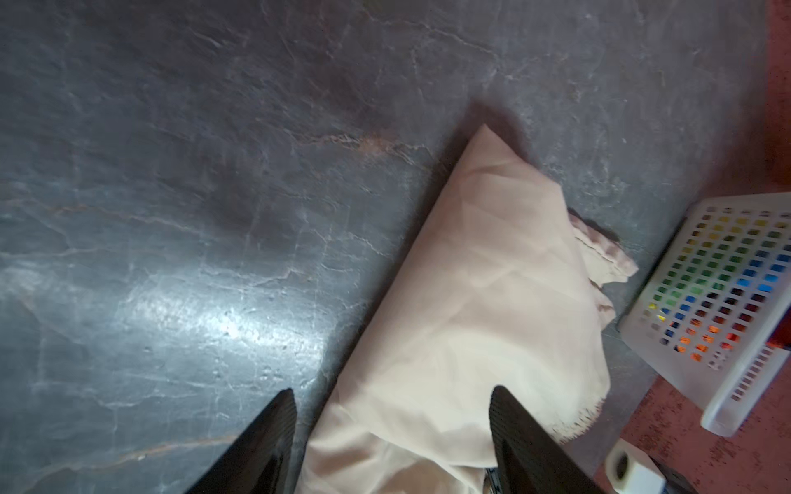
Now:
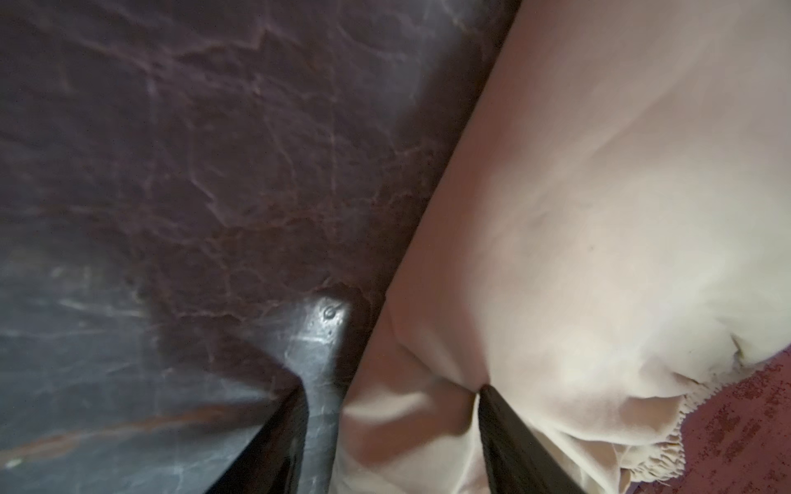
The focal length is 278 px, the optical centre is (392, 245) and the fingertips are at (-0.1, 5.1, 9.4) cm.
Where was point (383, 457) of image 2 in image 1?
[329, 471]
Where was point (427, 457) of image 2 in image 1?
[352, 469]
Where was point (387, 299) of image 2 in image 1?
[338, 378]
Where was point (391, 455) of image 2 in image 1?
[333, 470]
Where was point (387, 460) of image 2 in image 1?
[330, 473]
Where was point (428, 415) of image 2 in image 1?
[354, 445]
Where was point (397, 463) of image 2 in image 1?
[336, 475]
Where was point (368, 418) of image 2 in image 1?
[322, 445]
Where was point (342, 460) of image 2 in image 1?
[305, 472]
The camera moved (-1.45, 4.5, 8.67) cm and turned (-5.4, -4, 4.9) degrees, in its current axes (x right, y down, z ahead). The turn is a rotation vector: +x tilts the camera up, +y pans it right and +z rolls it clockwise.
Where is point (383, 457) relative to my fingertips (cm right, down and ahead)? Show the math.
In image 1: (329, 471)
Lens distortion: small, but non-square pixels can throw off triangulation
Estimated depth ~ 9.3 cm
Right of the camera ~ -0.3 cm
Down from the camera ~ 6.7 cm
Offset = (right, down, depth) - fingertips = (-0.3, 6.7, 9.3) - (-0.1, 5.1, 9.4) = (-0.2, 1.6, -0.1) cm
Between the fingers? maybe
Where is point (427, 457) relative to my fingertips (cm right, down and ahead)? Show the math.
In image 1: (352, 469)
Lens distortion: small
Corrected for the turn = (352, 469) rotated by (5.4, 4, -4.9) degrees = (390, 429)
Parallax in x = 390 - 427 = -37 px
Pixels from centre = 390 - 392 = -2 px
Depth = (focal length * move right - pixels from centre * move ahead) / parallax = (278 * (-1.45) - (-2) * 8.67) / (-37) = (-403.1 - (-17.34)) / (-37) = -385.76 / (-37) = 10.4 cm
Right of the camera ~ 1.3 cm
Down from the camera ~ 7.4 cm
Offset = (right, down, depth) - fingertips = (1.3, 7.4, 10.4) - (-0.1, 5.1, 9.4) = (1.4, 2.3, 1.0) cm
Between the fingers? no
